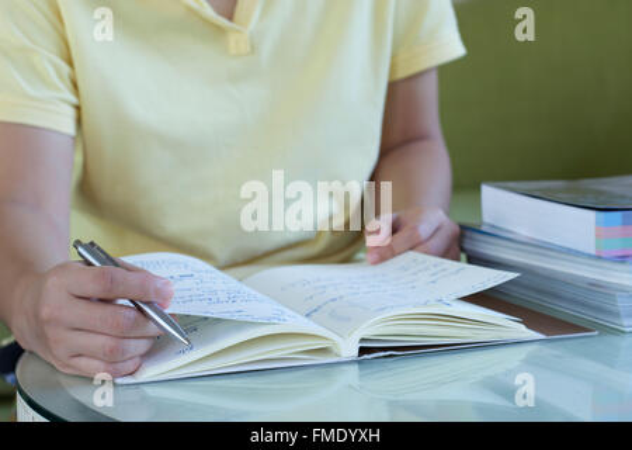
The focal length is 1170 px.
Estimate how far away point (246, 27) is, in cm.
116.3
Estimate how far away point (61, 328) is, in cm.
77.0
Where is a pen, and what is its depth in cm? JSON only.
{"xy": [145, 308], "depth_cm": 75.2}
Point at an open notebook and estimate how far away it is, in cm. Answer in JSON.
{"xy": [322, 315], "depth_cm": 82.9}
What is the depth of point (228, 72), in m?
1.169
